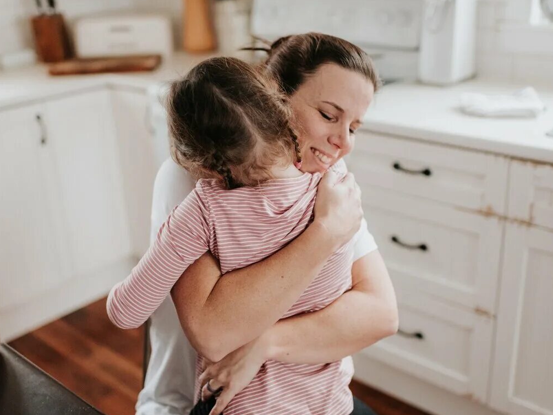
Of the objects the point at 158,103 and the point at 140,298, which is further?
the point at 158,103

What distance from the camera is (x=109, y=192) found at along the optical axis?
111 inches

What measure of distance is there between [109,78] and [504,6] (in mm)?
1553

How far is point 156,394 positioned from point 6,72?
2.13 meters

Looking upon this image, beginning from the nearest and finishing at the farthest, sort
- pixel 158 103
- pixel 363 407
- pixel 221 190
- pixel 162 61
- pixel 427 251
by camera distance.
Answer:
pixel 221 190 < pixel 363 407 < pixel 427 251 < pixel 158 103 < pixel 162 61

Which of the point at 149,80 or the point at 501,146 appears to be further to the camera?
the point at 149,80

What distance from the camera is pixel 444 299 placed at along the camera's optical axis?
191 cm

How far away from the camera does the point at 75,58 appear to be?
2967 millimetres

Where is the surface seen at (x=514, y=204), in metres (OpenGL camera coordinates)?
(0.61, 0.01, -1.64)

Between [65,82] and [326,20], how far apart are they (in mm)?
1063

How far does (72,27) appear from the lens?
307cm

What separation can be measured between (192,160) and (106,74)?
1948mm

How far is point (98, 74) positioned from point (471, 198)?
1.71 m

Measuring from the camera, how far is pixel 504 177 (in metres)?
1.64

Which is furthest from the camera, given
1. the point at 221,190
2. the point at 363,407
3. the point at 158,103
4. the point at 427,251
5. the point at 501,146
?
the point at 158,103

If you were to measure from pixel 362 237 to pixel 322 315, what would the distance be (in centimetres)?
21

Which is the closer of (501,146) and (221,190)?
(221,190)

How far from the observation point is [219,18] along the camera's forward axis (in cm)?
303

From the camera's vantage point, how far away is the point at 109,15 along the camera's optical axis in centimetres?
322

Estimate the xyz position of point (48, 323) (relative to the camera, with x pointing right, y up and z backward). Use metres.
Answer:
(-0.99, -0.50, -2.78)

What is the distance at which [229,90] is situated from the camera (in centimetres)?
87

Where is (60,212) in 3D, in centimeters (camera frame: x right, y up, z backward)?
(-89, -2, -265)

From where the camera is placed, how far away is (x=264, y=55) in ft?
7.60
